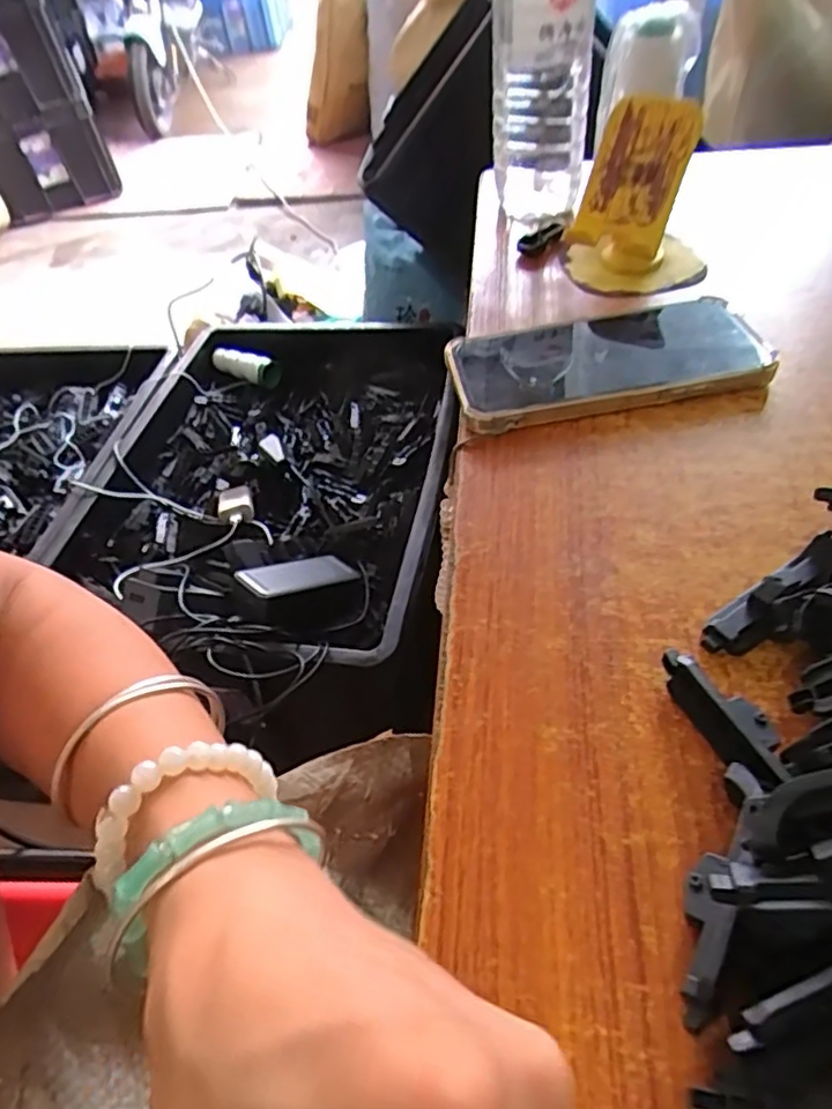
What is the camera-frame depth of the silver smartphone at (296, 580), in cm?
69.5
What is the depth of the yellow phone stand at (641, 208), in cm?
43.7
